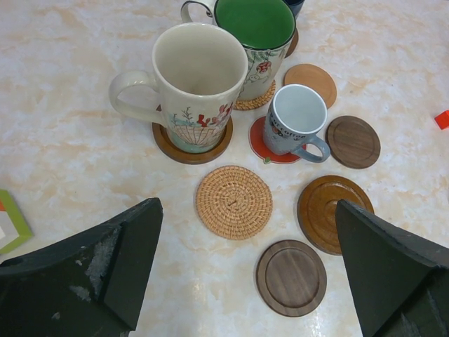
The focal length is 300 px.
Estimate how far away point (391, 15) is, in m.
0.61
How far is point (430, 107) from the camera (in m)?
0.53
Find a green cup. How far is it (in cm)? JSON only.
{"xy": [259, 20], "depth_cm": 40.3}
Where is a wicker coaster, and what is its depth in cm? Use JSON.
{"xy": [233, 196], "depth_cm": 39.5}
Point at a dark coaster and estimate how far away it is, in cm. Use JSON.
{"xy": [351, 137], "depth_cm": 46.7}
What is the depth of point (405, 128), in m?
0.50
